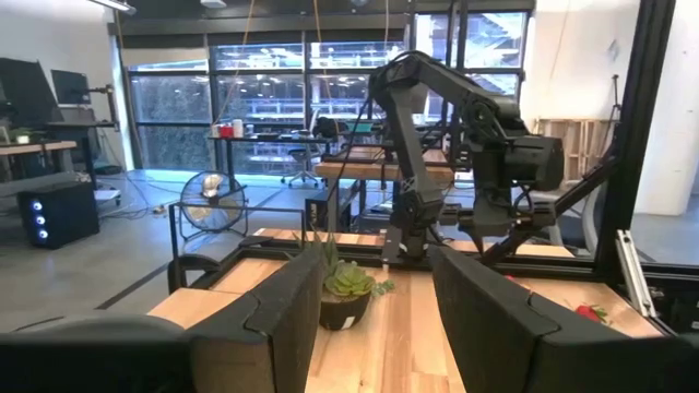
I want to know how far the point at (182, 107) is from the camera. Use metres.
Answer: Roughly 4.690 m
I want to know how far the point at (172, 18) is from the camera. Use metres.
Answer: Roughly 4.446 m
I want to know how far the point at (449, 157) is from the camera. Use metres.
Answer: Roughly 2.102 m
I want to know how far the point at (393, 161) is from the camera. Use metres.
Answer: Roughly 1.992 m
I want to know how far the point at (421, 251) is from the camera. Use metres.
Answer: Roughly 0.714 m
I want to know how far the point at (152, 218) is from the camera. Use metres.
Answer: Roughly 3.614 m
